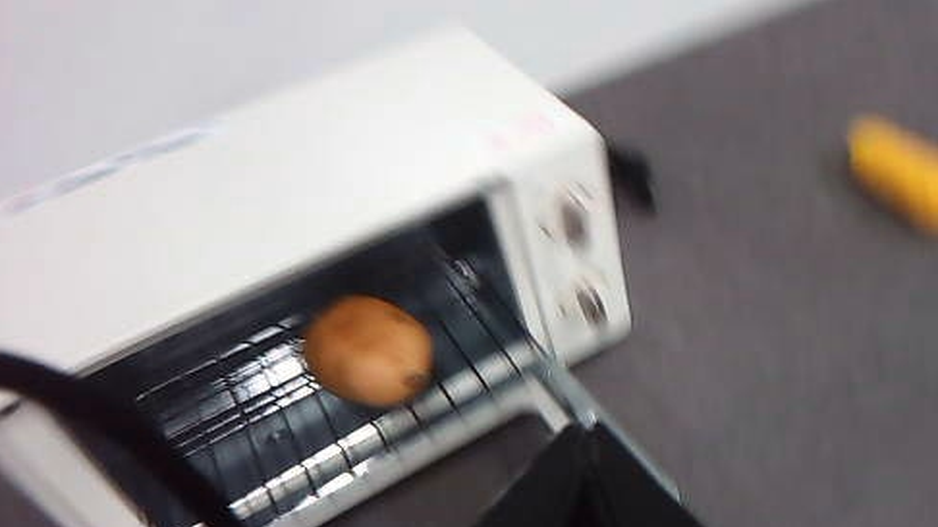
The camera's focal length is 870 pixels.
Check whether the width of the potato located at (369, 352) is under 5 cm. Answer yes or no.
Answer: No
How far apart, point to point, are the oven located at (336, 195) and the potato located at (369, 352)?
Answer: That's roughly 9 cm.
